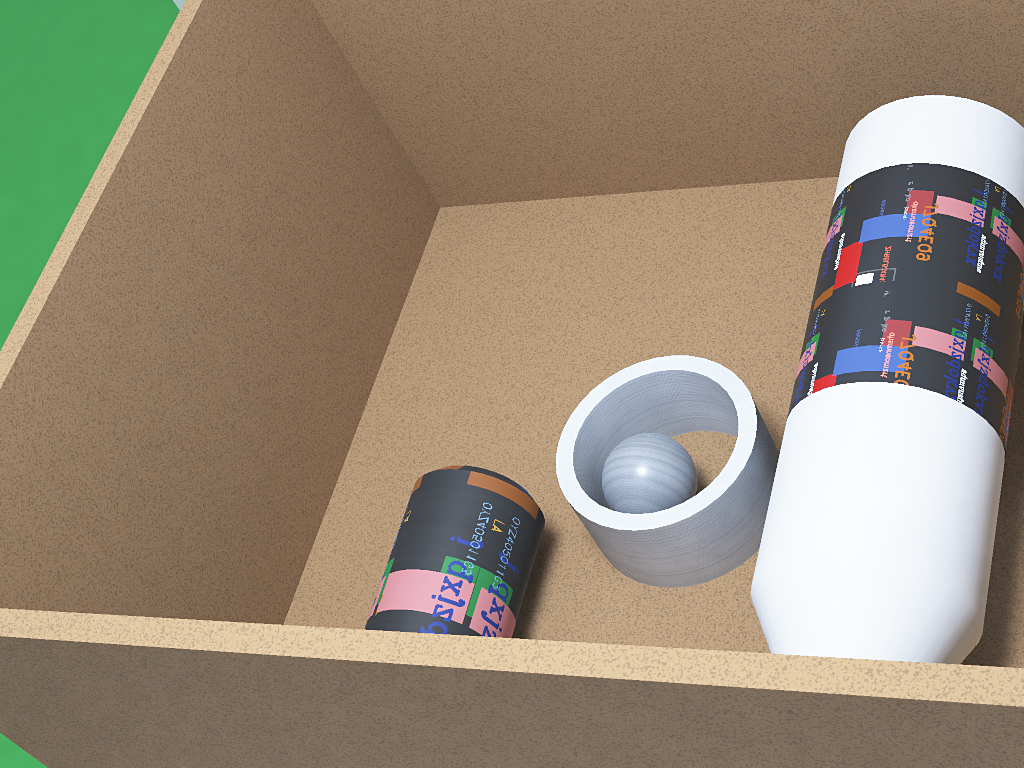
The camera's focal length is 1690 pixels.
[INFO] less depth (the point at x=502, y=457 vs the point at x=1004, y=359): The point at x=1004, y=359.
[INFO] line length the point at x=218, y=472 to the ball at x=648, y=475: 20 cm.
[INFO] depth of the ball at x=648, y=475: 73 cm.
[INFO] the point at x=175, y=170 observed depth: 75 cm.
